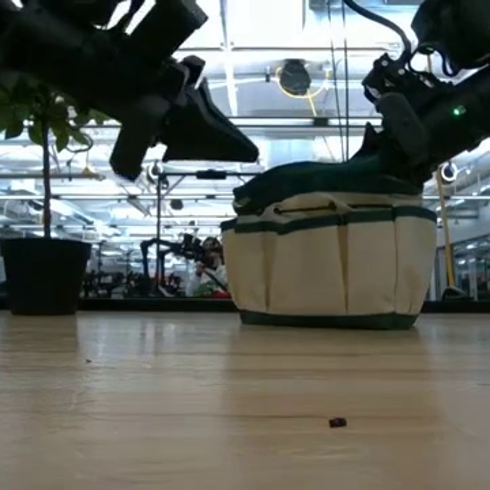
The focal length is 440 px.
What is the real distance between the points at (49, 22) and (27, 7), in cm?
1.8
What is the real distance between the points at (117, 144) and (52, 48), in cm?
10.4
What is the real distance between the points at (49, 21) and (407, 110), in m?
0.27
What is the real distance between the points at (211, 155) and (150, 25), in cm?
10.6
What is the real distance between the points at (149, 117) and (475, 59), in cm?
29.8
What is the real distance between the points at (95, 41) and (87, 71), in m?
0.02
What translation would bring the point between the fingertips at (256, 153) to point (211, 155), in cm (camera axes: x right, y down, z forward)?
-3.8, 0.5, -1.3
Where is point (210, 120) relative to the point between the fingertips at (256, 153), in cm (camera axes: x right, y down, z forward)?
-3.7, -1.9, -3.2
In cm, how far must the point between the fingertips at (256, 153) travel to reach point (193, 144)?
5.5
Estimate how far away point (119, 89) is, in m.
0.34
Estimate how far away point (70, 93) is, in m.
0.35
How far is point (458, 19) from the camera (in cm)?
38.1
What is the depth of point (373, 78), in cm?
41.0
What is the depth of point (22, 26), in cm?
32.1
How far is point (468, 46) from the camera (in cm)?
38.8
